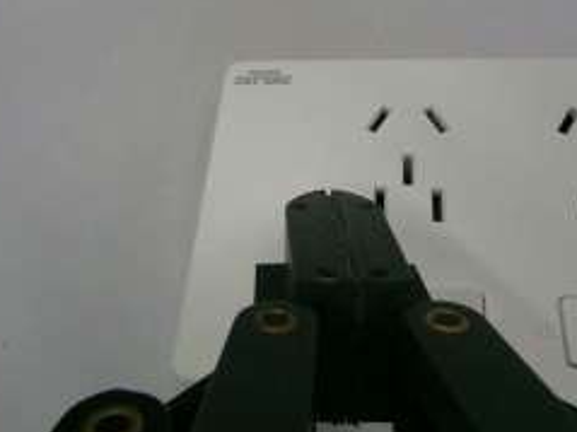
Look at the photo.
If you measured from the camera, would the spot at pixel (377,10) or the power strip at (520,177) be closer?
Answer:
the power strip at (520,177)
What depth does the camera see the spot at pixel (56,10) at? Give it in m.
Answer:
about 0.196 m
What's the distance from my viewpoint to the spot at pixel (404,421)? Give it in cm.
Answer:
about 7.5 cm
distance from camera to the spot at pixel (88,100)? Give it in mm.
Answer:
about 175 mm
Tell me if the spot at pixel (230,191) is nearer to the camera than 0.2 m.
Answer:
yes
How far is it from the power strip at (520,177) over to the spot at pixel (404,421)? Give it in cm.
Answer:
about 6.7 cm
